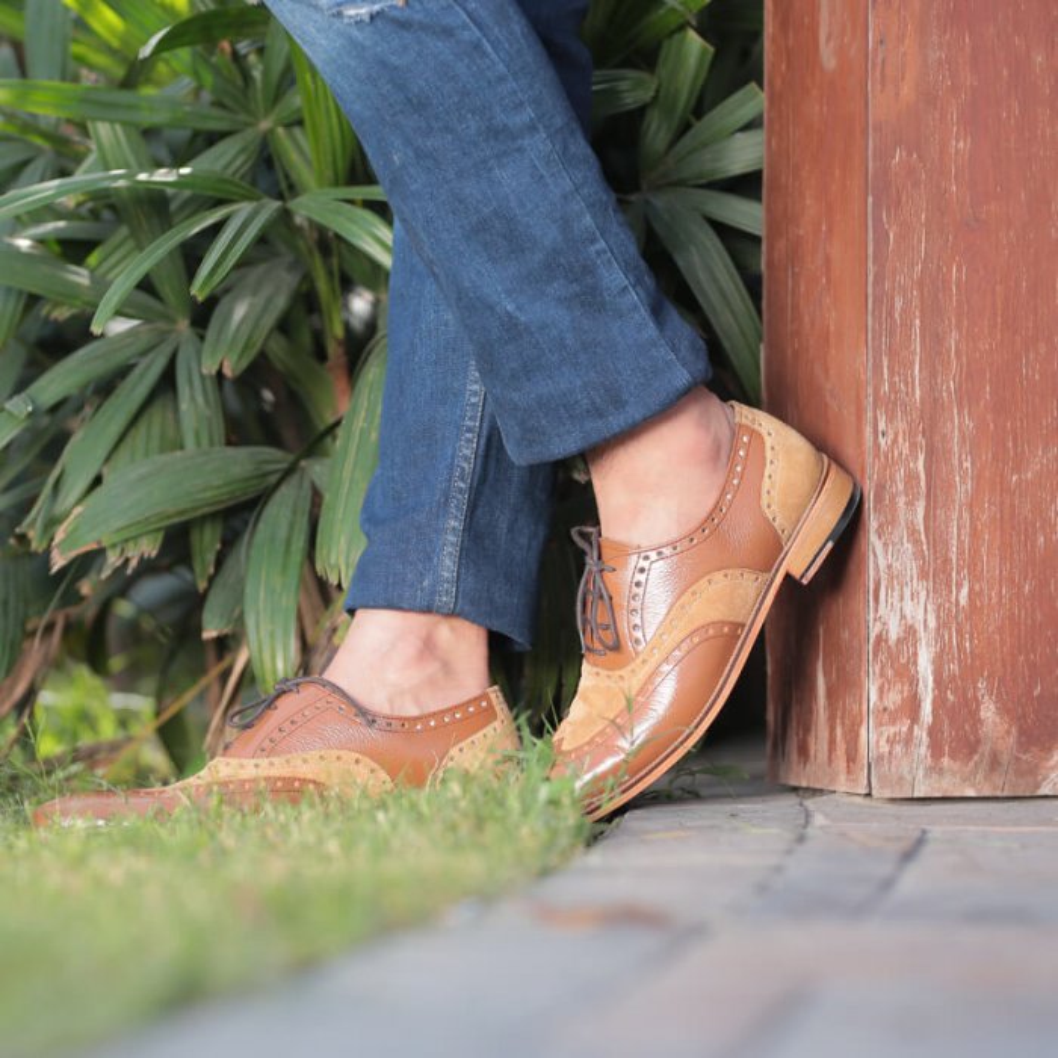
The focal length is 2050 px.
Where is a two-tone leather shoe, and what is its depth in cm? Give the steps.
Position in the image: (319, 753)
Edges: (34, 812), (510, 717)
Size in the image = sqrt((510 - 34)^2 + (812 - 717)^2) = 485 px
Real size ≈ 29.5 cm
Depth = focal length * real size / size in the image = 2050 * 29.5 / 485 = 124.7 cm
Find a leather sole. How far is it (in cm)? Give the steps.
Position in the image: (788, 564)
Edges: (600, 818), (851, 476)
Size in the image = sqrt((851 - 600)^2 + (818 - 476)^2) = 424 px
Real size ≈ 25.1 cm
Depth = focal length * real size / size in the image = 2050 * 25.1 / 424 = 121.4 cm
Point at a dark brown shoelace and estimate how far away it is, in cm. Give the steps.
Position in the image: (283, 688)
Edges: (232, 711), (345, 692)
Size in the image = sqrt((345 - 232)^2 + (711 - 692)^2) = 115 px
Real size ≈ 7.2 cm
Depth = focal length * real size / size in the image = 2050 * 7.2 / 115 = 128.3 cm
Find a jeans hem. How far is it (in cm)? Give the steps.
Position in the image: (606, 426)
Edges: (513, 461), (711, 378)
Size in the image = sqrt((711 - 513)^2 + (461 - 378)^2) = 215 px
Real size ≈ 12.4 cm
Depth = focal length * real size / size in the image = 2050 * 12.4 / 215 = 118.2 cm
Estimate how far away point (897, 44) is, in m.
1.218
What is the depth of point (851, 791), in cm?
122.7
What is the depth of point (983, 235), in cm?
121.2
